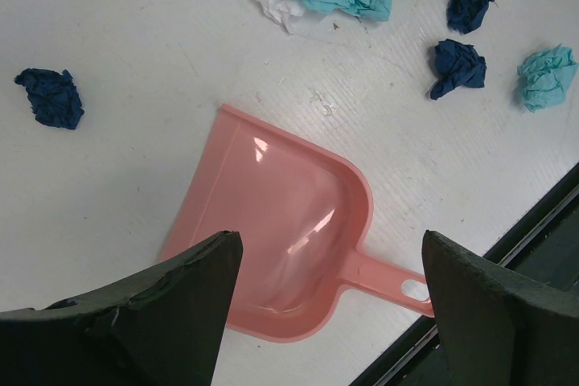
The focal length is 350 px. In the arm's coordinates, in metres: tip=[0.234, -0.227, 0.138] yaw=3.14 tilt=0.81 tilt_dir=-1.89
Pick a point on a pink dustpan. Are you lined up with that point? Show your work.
Pink dustpan: at (277, 190)
Where the gripper would land if lowered straight down: (281, 202)
Gap right in the image ~ -0.003 m
Gap up in the image ~ 0.009 m
Image right, in the arm's axes = (cos(yaw), sin(yaw)) = (cos(3.14), sin(3.14)) = (-1.000, 0.002)
Image up, in the arm's axes = (-sin(yaw), cos(yaw)) = (-0.002, -1.000)
Move = gap right * image right + gap up * image up = -0.003 * (-1.000, 0.002) + 0.009 * (-0.002, -1.000) = (0.003, -0.009) m
Target = tip + move = (0.234, -0.227) + (0.003, -0.009) = (0.237, -0.236) m
Distance to move = sqrt(0.003**2 + (-0.009)**2) = 0.009 m
Lined up (within 0.02 m)? 0.009 < 0.02, so yes
